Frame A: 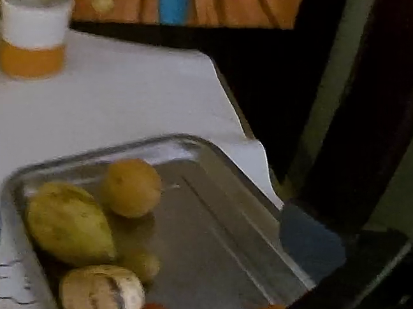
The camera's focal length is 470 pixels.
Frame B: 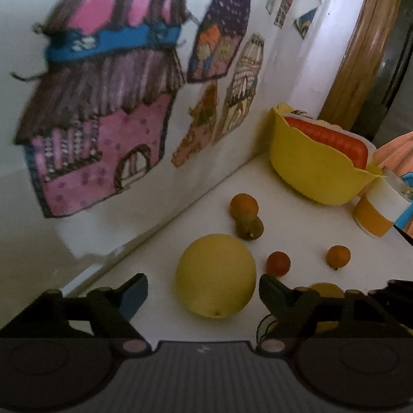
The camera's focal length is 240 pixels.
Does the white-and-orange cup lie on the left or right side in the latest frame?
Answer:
Right
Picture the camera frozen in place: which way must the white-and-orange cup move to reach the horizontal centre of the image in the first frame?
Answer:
Right
